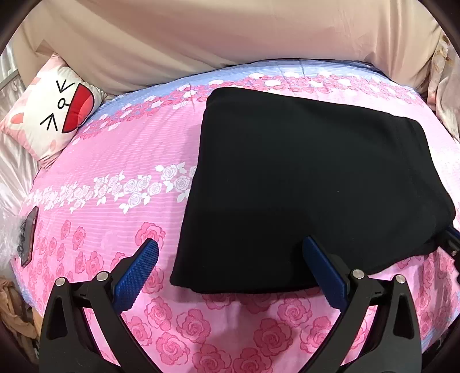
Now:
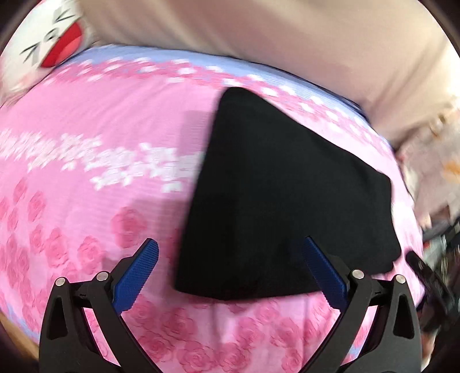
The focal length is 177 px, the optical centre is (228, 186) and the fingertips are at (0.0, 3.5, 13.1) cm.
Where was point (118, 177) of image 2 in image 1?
[139, 199]
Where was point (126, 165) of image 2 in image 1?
[145, 187]
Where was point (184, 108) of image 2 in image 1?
[189, 126]
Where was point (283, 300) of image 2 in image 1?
[315, 294]
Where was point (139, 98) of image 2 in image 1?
[151, 131]
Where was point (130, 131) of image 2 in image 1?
[147, 160]
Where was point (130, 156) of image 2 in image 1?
[148, 180]
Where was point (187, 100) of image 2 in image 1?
[192, 119]
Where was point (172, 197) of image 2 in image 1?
[184, 204]
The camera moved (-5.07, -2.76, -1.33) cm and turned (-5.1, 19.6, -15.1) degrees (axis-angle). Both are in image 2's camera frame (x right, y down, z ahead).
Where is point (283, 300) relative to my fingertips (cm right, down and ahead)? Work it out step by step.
Match in image 1: (315, 294)
Lens distortion: significant, but it mostly cancels in the depth
With the camera's turn undone = (315, 294) rotated by (5.1, -19.6, 15.1) degrees = (222, 276)
Shift in x = 222 - 283 = -61 px
Pixels from centre = 222 - 228 = -6 px
Depth = (focal length * move right - pixels from centre * move ahead) / shift = (177 * (-5.07) - (-6) * (-1.33)) / (-61) = (-897.39 - 7.98) / (-61) = -905.37 / (-61) = 14.8 cm
Right of the camera ~ 5.7 cm
Down from the camera ~ 11.8 cm
Offset = (right, down, depth) - fingertips = (5.7, 11.8, 14.8) - (0.0, 3.5, 13.1) = (5.7, 8.3, 1.7) cm
If I closed now, would that point be between the fingertips? no
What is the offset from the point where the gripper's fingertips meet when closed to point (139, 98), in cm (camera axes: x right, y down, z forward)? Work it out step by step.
Match in image 1: (151, 131)
Lens distortion: too large to triangulate
Depth ~ 24.1 cm
Right of the camera ~ -14.7 cm
Down from the camera ~ -14.7 cm
Offset = (right, down, depth) - fingertips = (-14.7, -14.7, 24.1) - (0.0, 3.5, 13.1) = (-14.7, -18.2, 11.0) cm
If I closed now, would that point be between the fingertips? no
